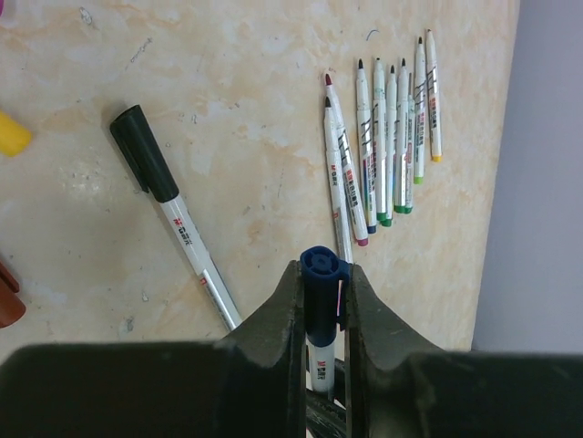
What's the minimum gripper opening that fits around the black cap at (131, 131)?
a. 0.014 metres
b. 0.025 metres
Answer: a
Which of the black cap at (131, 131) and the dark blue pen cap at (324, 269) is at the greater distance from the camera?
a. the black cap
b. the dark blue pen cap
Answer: a
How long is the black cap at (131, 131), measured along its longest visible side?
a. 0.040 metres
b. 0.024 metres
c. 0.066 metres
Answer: a
